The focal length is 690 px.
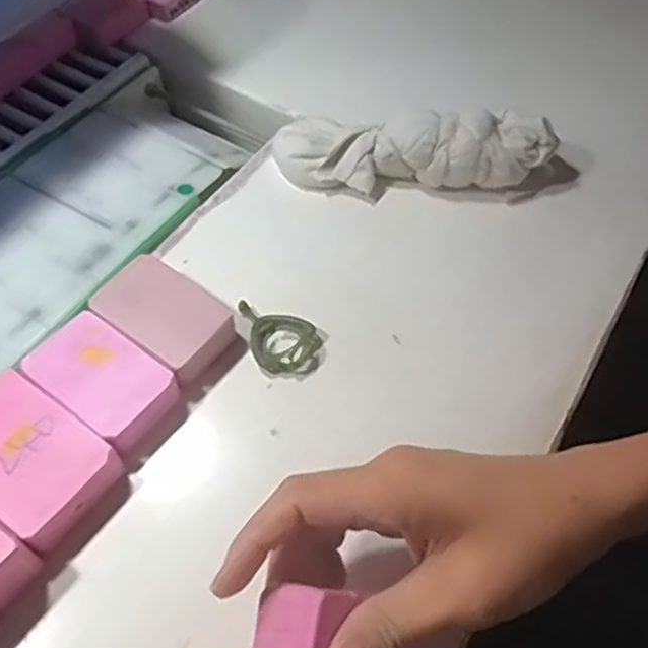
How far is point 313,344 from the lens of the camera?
393 mm

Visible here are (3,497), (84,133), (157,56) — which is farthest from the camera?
(157,56)

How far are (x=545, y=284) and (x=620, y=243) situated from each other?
62mm

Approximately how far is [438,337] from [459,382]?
3.0 cm

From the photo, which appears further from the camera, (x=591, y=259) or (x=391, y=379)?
(x=591, y=259)

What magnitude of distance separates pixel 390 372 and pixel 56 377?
174 millimetres

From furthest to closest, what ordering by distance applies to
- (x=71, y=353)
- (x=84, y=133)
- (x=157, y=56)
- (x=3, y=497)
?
1. (x=157, y=56)
2. (x=84, y=133)
3. (x=71, y=353)
4. (x=3, y=497)

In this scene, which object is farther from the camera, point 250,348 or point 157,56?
point 157,56

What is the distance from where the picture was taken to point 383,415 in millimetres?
378

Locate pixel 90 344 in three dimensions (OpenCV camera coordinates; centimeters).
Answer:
(-12.1, 1.0, 37.0)

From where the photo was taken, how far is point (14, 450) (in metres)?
0.339

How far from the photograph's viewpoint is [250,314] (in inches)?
16.02

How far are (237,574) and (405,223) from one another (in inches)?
10.32

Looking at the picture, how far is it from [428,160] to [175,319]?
7.45 inches

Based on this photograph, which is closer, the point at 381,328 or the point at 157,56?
the point at 381,328

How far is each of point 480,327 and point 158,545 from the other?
0.692 ft

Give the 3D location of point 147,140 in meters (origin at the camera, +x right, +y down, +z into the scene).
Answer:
(-0.121, -0.127, 0.482)

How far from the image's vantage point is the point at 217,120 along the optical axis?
0.532 m

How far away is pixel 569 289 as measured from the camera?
422mm

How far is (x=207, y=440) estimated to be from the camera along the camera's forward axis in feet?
1.197

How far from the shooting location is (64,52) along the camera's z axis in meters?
0.544

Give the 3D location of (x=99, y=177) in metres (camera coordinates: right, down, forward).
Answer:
(-0.146, -0.096, 0.459)

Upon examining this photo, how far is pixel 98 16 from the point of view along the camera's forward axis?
1.760 feet
